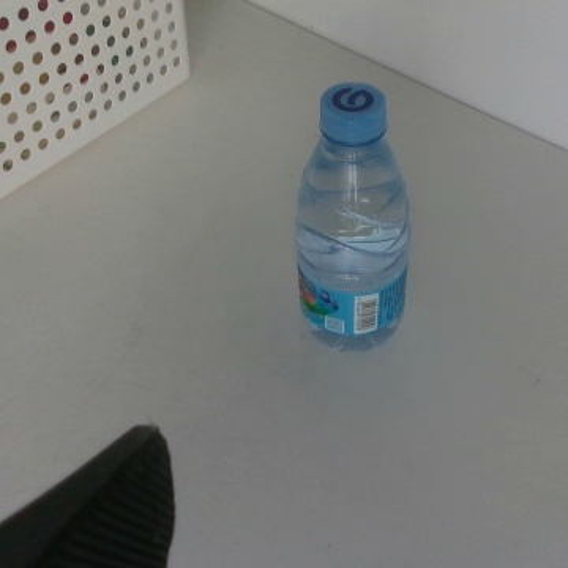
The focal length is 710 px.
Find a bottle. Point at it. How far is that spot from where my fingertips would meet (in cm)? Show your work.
Where the fingertips would meet: at (387, 480), depth ≈ 11.9 cm
Bottle: at (351, 199), depth ≈ 35.5 cm
Forward = object depth - fingertip depth = 35.5 - 11.9 = 23.6 cm
Right of the fingertips ≈ -0.3 cm
Down from the fingertips ≈ -7.6 cm
Straight-line distance = sqrt(forward^2 + right^2 + down^2) = sqrt(23.6^2 + (-0.3)^2 + (-7.6)^2) = 24.8 cm
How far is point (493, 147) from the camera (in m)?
0.585
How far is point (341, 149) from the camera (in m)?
0.340
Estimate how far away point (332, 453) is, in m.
0.391
